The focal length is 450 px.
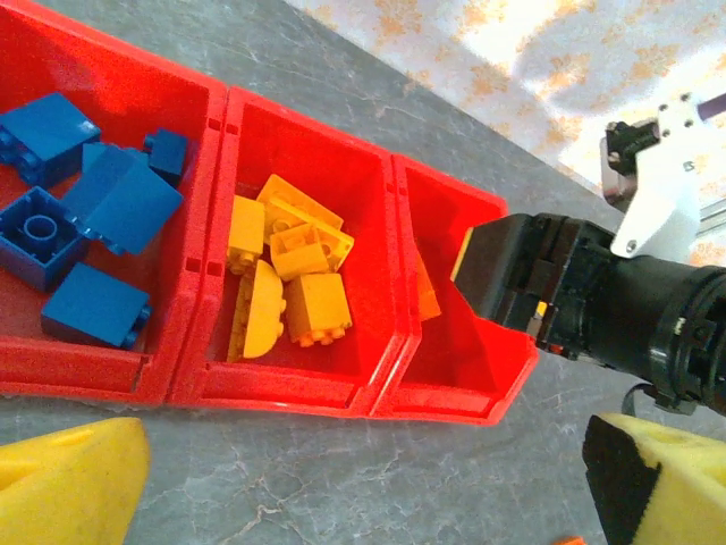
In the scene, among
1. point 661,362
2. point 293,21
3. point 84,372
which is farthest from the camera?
point 293,21

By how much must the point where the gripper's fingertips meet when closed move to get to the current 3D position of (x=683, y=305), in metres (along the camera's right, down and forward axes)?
(0.133, -0.021, 0.088)

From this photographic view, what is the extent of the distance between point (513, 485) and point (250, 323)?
0.264m

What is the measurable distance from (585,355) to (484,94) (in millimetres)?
448

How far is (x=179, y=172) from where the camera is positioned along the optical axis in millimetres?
274

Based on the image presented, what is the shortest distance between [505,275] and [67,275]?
236 mm

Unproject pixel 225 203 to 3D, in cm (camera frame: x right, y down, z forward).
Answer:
(-6.9, -3.6, 23.2)

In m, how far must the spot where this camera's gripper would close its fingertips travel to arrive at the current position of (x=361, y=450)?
0.230

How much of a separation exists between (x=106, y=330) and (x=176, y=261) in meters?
0.050

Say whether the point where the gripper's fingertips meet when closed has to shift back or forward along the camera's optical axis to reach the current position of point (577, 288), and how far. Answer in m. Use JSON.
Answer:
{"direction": "forward", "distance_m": 0.121}

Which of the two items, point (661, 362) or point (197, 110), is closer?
point (661, 362)

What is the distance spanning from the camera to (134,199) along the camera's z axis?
210 millimetres

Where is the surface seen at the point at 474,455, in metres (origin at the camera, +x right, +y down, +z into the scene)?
(0.094, 0.147, 0.358)

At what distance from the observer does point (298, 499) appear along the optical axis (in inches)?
10.69

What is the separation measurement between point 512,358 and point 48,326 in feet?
0.966

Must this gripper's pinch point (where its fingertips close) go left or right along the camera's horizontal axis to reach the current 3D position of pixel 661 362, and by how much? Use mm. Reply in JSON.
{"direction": "right", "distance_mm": 126}

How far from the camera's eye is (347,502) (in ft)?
0.941

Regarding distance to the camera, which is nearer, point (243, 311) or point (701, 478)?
point (701, 478)

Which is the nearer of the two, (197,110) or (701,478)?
(701,478)

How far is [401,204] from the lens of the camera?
1.001 feet

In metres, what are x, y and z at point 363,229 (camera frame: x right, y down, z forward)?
(0.004, -0.031, 0.317)

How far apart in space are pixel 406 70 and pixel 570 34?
0.188 m

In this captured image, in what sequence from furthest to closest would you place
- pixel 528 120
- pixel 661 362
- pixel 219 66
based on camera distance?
pixel 528 120
pixel 219 66
pixel 661 362

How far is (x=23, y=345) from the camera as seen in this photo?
191mm

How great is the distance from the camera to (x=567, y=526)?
0.382 m

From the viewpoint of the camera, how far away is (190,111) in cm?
26.9

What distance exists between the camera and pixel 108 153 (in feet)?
0.713
